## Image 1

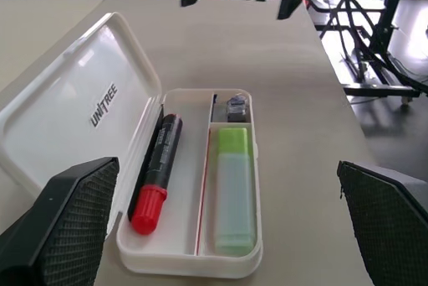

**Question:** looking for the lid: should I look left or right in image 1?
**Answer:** Left

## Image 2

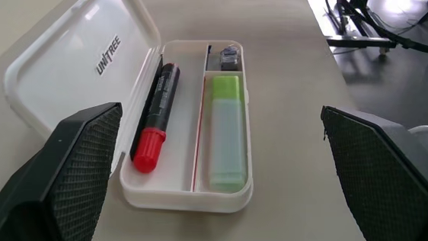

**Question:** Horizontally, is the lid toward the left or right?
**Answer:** Left

